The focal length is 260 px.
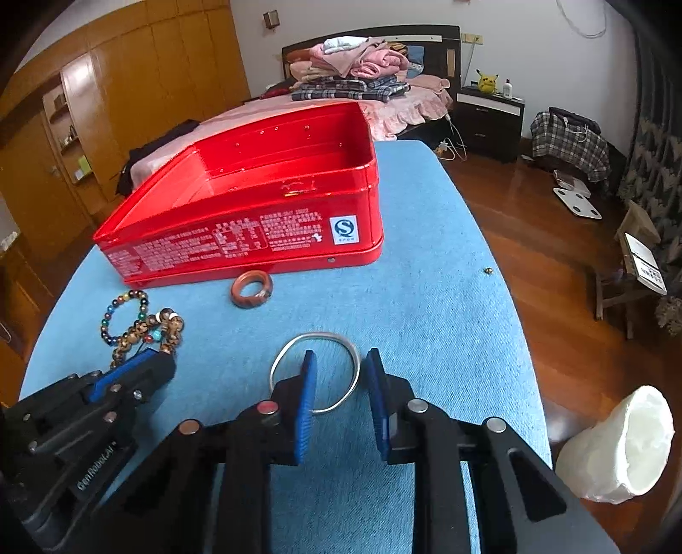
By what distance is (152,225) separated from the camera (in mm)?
141

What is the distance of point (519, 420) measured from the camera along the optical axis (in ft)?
0.300

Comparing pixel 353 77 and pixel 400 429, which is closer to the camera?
pixel 400 429

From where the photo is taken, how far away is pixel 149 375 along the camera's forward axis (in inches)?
4.35

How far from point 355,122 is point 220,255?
0.740ft

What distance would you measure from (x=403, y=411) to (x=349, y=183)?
0.107m

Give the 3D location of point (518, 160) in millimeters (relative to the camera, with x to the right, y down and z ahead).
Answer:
(1325, -974, 1443)

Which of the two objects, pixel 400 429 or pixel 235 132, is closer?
pixel 400 429

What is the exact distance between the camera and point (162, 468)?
0.148ft

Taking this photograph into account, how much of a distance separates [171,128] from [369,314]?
3.447 metres

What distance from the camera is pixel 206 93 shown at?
2.251m

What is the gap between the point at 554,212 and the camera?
1000mm

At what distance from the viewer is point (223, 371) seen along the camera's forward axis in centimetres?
13.3

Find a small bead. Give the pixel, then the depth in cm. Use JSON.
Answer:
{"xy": [487, 269], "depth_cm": 15.4}

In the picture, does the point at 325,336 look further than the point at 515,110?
No

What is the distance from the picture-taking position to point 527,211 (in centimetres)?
102.1

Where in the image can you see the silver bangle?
[318,341]

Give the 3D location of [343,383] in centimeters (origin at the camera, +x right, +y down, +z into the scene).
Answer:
(0.1, 4.5, 12.1)

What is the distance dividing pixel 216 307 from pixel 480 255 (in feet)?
0.610

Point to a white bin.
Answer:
(614,443)
